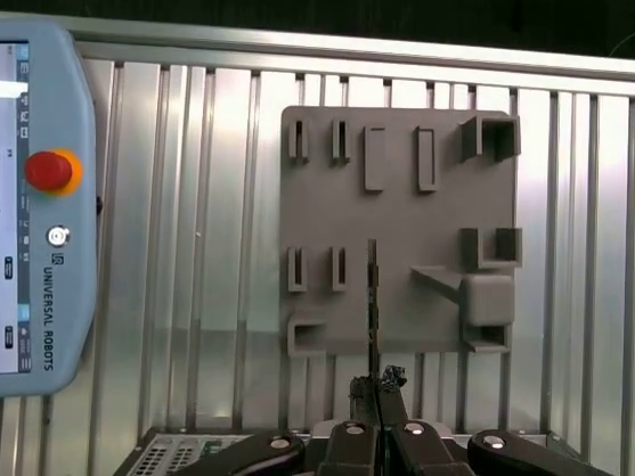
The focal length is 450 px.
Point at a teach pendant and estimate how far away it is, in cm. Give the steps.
Location: (33, 215)
Opposite edges: (39, 22), (39, 394)
Size in the image = 394 − 22 = 372 px
True size ≈ 29.0 cm
Distance = focal length × true size ÷ size in the image = 450 × 29.0 ÷ 372 = 35.1 cm
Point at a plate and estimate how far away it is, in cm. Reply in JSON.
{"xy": [398, 215], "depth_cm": 40.0}
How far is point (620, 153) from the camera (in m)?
0.42
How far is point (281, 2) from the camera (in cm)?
118.8
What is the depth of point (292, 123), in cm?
37.3
